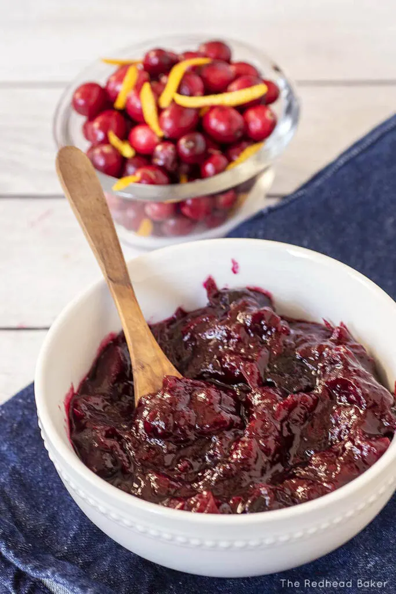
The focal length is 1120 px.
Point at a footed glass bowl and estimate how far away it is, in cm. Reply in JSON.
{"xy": [221, 187], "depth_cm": 50.4}
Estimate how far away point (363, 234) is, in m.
0.522
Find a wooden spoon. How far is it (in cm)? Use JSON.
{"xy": [112, 267], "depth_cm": 43.5}
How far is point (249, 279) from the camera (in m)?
0.455
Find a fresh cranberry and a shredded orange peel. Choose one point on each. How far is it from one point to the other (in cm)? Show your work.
Fresh cranberry: at (119, 79), depth ≈ 53.7 cm
Shredded orange peel: at (223, 98), depth ≈ 52.4 cm
Gap across the image ≈ 5.1 cm
Depth gap = 53.7 − 52.4 = 1.3 cm
Straight-line distance = √(gap across the image² + depth gap²) = √(5.1² + 1.3²) = 5.3 cm
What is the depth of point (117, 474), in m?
0.398
